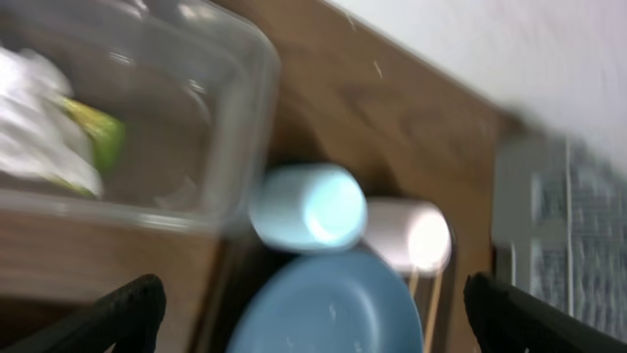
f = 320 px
Operator: If I put my fingers on the left side of the small white cup at [308, 206], from the camera's view, are they between the small white cup at [308, 206] and the white tissue at [46, 152]?
Robot: yes
Operator: Suppose a calibration error shifted a marker from the small white cup at [308, 206] to the white tissue at [46, 152]. In which direction is the shift, left or right?
Robot: left
